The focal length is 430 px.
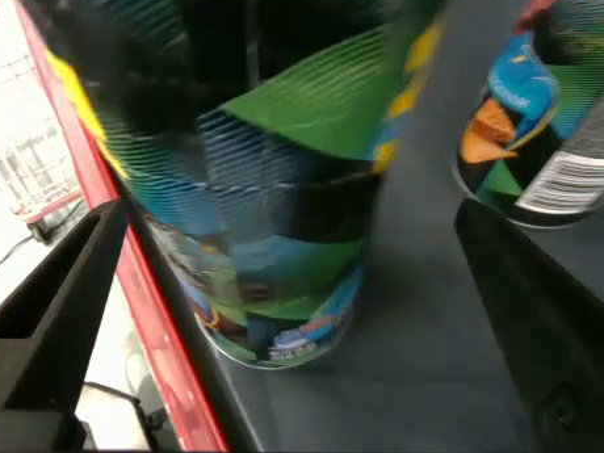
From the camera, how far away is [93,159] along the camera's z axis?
0.221m

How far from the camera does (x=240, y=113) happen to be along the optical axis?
2.37 inches

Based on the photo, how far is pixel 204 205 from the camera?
7.6cm

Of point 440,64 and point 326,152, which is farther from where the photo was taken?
point 440,64

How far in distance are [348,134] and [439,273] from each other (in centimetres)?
13.3

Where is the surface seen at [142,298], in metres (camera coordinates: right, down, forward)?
(-0.073, 0.033, 0.191)

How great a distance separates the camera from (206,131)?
0.205ft

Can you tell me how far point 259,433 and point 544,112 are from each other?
0.149m

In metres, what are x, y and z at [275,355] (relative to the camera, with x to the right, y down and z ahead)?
(-0.009, 0.043, 0.143)

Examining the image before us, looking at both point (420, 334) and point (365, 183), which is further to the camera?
point (420, 334)

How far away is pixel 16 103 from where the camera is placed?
1.346 m

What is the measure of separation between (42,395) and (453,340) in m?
0.146

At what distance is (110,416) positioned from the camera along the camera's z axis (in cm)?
79.5

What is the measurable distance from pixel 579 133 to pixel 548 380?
0.102m

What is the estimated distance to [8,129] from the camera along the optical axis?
130.6 centimetres

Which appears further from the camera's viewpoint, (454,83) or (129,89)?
(454,83)

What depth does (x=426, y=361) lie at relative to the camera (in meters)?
0.168
